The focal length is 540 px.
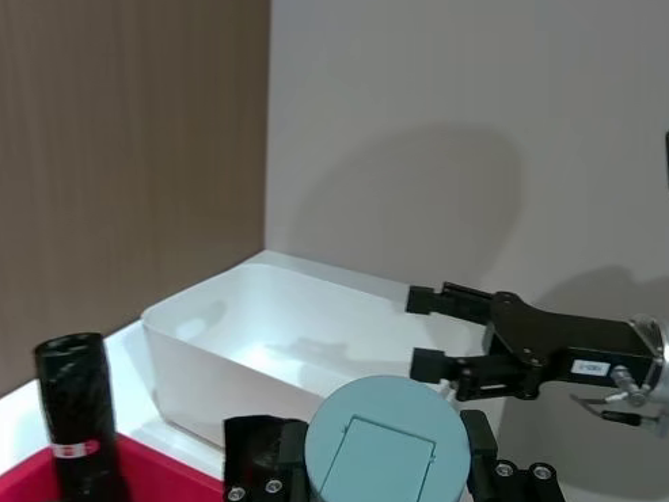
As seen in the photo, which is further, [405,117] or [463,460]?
[405,117]

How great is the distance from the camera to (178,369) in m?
0.504

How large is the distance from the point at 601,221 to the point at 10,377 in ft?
2.458

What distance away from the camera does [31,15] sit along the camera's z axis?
52.5 centimetres

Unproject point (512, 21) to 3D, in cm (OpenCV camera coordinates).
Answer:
(23.6, -30.5, 70.1)

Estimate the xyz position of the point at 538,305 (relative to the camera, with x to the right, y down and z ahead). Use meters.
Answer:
(0.308, 0.083, 0.791)

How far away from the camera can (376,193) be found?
86.2cm

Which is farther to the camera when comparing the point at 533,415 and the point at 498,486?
the point at 533,415

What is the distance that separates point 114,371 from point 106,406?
256 millimetres

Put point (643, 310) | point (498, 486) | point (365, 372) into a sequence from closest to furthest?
point (498, 486) < point (365, 372) < point (643, 310)

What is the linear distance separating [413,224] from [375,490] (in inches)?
28.03

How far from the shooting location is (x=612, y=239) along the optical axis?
2.352 ft

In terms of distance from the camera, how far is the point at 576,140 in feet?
2.312

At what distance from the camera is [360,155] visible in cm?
85.8

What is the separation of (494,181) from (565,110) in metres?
0.133

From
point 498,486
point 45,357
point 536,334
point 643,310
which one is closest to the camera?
point 498,486

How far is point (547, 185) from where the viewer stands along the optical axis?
737 mm

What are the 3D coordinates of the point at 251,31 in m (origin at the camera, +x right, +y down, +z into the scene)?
(-0.127, -0.337, 0.836)

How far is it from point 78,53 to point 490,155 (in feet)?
1.746

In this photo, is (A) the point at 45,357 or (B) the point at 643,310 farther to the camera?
(B) the point at 643,310

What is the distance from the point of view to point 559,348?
30.9 cm

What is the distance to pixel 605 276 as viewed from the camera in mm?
734

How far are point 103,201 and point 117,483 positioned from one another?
1.177ft
